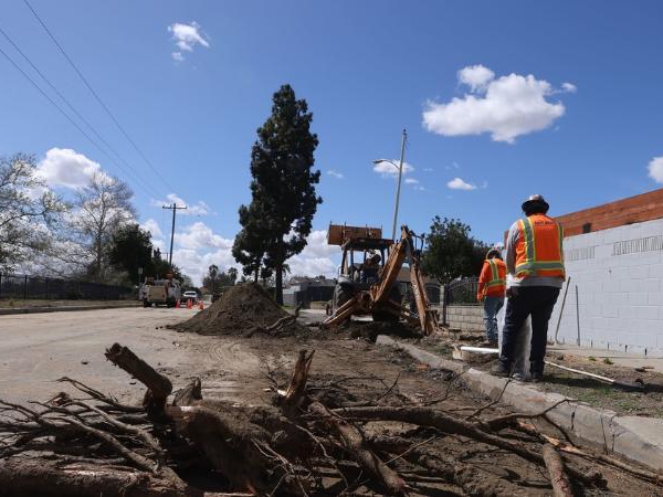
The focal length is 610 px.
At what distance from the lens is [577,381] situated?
5996 millimetres

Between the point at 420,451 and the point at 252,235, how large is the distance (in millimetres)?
35150

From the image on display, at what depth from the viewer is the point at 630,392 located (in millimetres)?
5361

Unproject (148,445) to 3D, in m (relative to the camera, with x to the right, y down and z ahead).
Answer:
(-0.91, 0.99, 3.12)

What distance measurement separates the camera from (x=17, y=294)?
33813 millimetres

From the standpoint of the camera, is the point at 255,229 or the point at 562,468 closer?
the point at 562,468

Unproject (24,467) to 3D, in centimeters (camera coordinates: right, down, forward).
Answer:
(-138, 99, 286)

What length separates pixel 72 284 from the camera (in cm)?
4252

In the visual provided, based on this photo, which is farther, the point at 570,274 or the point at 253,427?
the point at 570,274

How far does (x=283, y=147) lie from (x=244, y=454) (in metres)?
36.9

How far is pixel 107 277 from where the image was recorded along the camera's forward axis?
60435 millimetres

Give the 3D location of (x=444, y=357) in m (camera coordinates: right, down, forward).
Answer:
(1.59, 1.52, 8.39)

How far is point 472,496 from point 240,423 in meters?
1.24

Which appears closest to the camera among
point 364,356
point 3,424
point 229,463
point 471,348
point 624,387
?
point 229,463

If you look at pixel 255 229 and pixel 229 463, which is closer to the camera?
pixel 229 463

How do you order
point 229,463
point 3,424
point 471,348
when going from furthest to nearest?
1. point 471,348
2. point 3,424
3. point 229,463

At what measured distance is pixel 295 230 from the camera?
39.3 m

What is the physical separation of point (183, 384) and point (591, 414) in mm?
4092

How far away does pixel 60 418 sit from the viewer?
11.2ft

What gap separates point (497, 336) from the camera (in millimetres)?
10066

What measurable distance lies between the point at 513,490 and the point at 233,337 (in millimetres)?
10717

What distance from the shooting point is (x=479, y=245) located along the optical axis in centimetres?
4707

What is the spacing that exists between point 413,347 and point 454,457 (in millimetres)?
6528
